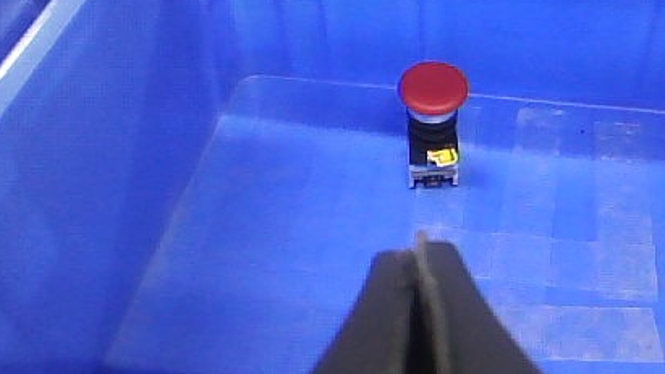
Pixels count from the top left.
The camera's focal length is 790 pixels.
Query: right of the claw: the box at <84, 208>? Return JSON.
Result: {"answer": false}
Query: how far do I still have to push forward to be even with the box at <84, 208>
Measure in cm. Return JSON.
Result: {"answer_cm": 23.1}
